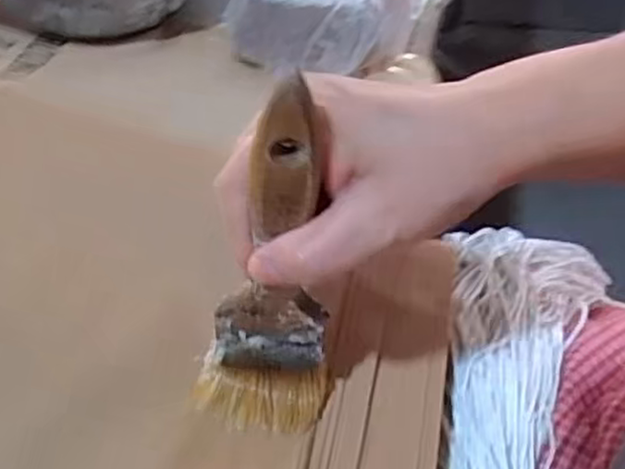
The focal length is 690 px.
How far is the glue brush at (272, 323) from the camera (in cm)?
25.7
